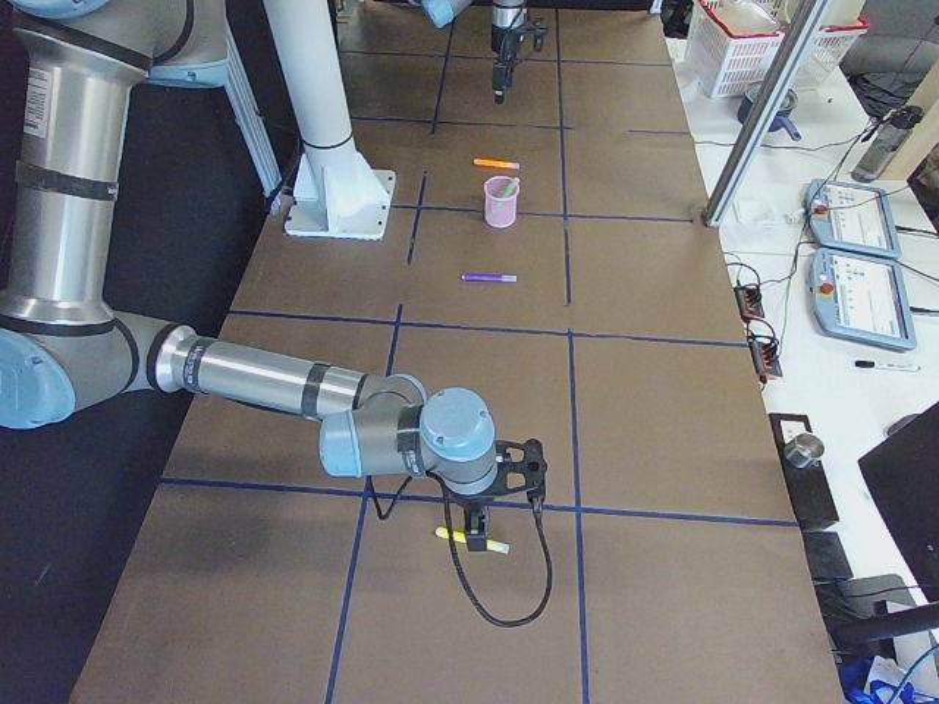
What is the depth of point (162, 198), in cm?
110.4
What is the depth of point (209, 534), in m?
0.982
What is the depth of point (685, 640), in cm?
88.6
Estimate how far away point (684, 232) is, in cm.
143.3
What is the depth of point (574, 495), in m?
1.025
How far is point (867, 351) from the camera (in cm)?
133.5
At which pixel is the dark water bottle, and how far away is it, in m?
(898, 121), 1.574 m
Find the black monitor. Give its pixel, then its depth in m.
(901, 473), 0.910 m
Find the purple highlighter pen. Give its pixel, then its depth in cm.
(493, 277), 132.9 cm
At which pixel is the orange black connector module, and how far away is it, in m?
(748, 298), 1.387 m
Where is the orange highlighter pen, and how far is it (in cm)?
(484, 162), 158.7 cm
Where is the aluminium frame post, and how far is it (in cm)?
(759, 131), 120.1 cm
